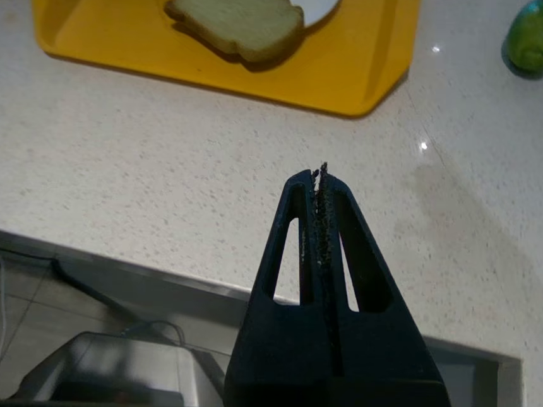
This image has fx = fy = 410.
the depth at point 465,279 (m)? 0.343 meters
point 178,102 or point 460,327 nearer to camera Point 460,327
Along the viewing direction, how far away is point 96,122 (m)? 0.405 meters
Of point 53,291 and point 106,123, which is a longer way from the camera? Point 53,291
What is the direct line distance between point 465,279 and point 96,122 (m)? 0.375 meters
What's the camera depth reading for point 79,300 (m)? 1.215 meters
